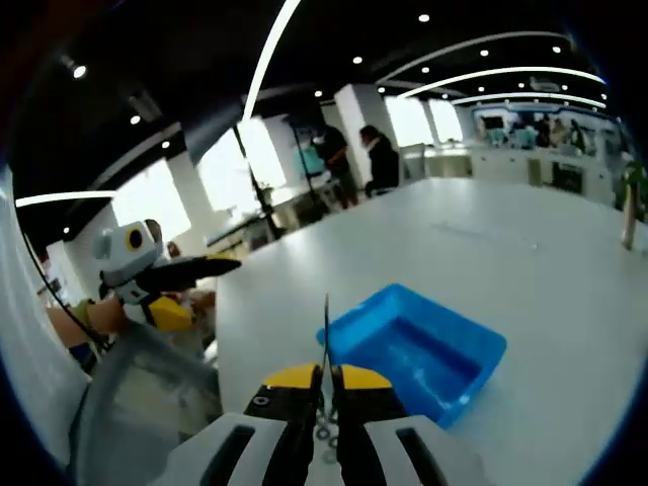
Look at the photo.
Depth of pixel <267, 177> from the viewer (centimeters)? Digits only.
398

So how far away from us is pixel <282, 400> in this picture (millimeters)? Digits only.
65

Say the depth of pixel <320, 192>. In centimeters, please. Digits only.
221

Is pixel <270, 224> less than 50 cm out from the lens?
No.

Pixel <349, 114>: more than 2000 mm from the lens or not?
Yes.

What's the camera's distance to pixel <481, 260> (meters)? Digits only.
0.32

